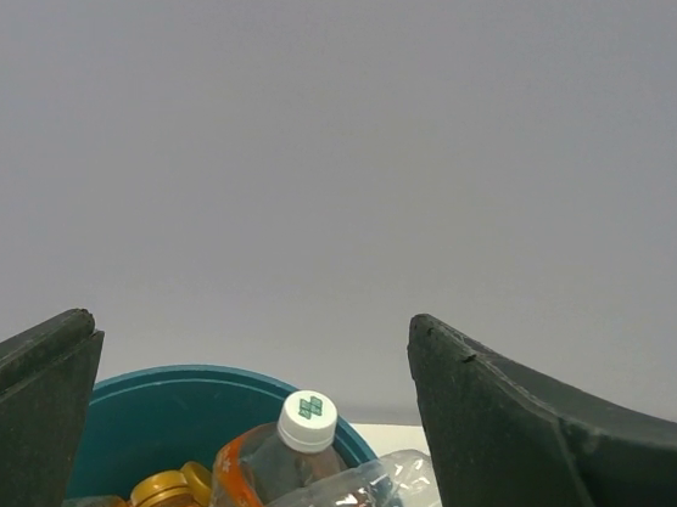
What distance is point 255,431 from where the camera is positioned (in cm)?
30.9

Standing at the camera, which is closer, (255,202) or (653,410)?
(255,202)

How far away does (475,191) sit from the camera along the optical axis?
54.7cm

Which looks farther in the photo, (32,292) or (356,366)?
(356,366)

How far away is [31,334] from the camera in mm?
109

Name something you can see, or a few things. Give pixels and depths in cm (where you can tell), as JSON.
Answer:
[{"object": "crumpled clear bottle", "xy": [352, 505]}, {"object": "orange bottle", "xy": [163, 500], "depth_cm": 32.3}]

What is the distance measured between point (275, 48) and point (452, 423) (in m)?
0.407

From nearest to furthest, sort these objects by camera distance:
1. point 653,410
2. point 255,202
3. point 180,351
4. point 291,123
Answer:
1. point 291,123
2. point 255,202
3. point 180,351
4. point 653,410

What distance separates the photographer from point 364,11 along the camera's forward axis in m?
0.446

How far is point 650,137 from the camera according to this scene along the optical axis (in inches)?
21.10

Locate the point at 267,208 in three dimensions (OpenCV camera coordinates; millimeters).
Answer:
(-73, -46, 533)

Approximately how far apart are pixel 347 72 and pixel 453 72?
0.306 feet

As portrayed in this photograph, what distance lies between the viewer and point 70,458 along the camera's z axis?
0.120 meters

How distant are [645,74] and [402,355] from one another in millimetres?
373

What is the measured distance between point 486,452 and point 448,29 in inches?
17.04

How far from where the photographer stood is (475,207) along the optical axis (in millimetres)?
555

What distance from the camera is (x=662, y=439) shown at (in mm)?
66

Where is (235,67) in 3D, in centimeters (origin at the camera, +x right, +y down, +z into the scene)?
(-9.1, -16.4, 45.7)
